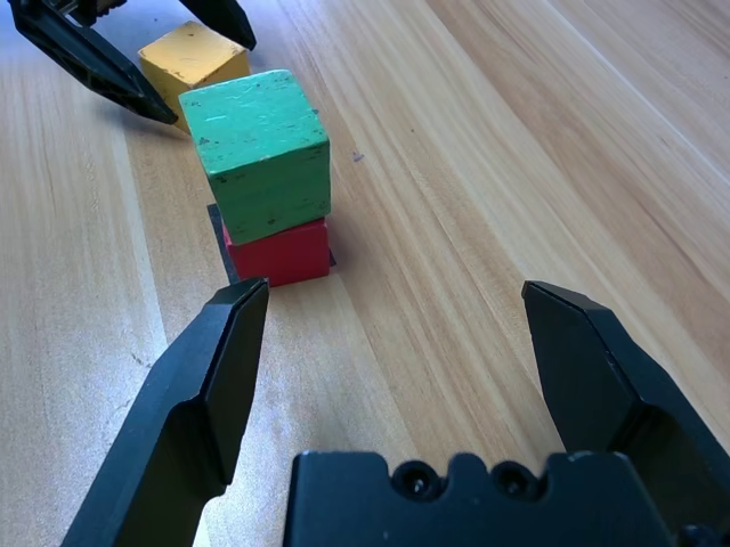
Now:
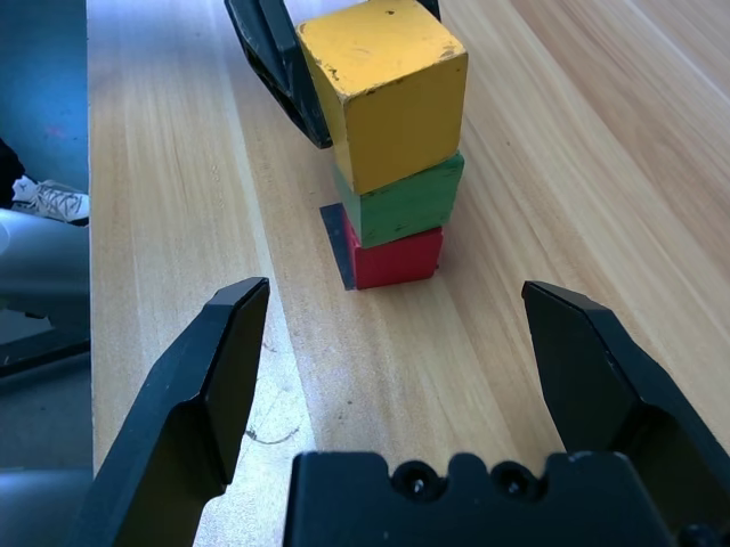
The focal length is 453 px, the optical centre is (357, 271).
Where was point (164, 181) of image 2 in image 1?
[29, 183]
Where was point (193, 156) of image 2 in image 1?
[65, 154]
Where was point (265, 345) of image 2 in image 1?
[138, 361]
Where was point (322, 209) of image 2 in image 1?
[209, 207]
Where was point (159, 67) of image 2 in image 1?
[28, 57]
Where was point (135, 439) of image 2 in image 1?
on the gripper
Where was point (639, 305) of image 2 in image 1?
hidden
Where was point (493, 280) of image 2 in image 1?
[395, 274]
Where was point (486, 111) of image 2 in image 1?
[390, 98]
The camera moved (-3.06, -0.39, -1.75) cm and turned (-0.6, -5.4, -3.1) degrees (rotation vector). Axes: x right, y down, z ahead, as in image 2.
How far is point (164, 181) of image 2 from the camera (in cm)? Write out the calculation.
In image 1: (29, 183)
Lens distortion: small
With the camera's turn undone = (29, 183) rotated by (0.6, 5.4, 3.1) degrees = (94, 168)
Disparity in x = 94 - 164 = -70 px
Pixels from centre = 94 - 357 = -263 px
Depth = (focal length * move right - pixels from centre * move ahead) / disparity = (453 * (-3.06) - (-263) * (-1.75)) / (-70) = (-1386.18 - 460.25) / (-70) = -1846.43 / (-70) = 26.4 cm
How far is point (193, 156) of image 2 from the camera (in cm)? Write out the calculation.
In image 1: (65, 154)
Lens distortion: small
With the camera's turn undone = (65, 154) rotated by (0.6, 5.4, 3.1) degrees = (128, 141)
Disparity in x = 128 - 193 = -65 px
Pixels from centre = 128 - 357 = -229 px
Depth = (focal length * move right - pixels from centre * move ahead) / disparity = (453 * (-3.06) - (-229) * (-1.75)) / (-65) = (-1386.18 - 400.75) / (-65) = -1786.93 / (-65) = 27.5 cm
